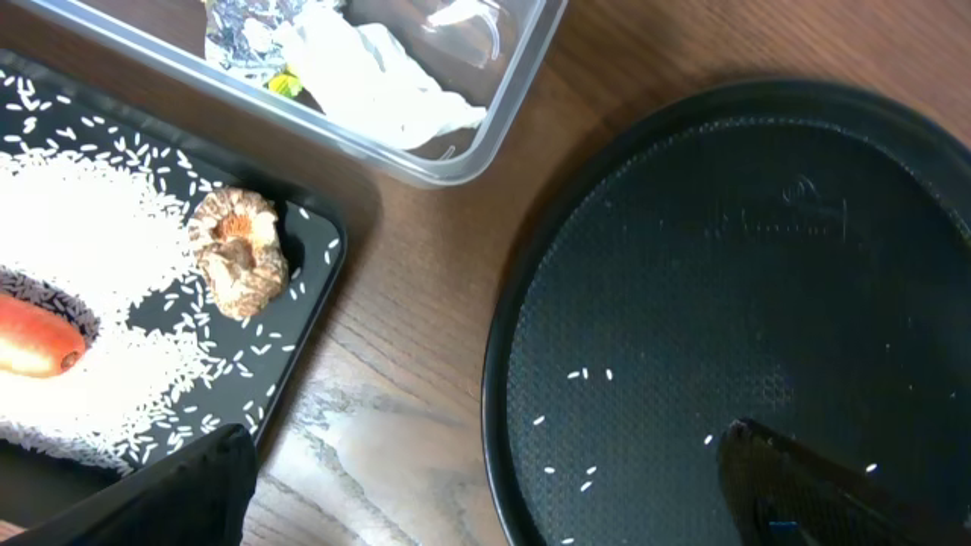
The brown biscuit closer than 400 mm to the fingertips?
[A] No
[B] Yes
Answer: [B] Yes
The round black tray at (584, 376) closer than 100 mm to the fingertips?
[A] Yes
[B] No
Answer: [B] No
The white tissue closer than 400 mm to the fingertips?
[A] Yes
[B] No
Answer: [A] Yes
The carrot closer than 600 mm to the fingertips?
[A] No
[B] Yes
Answer: [B] Yes
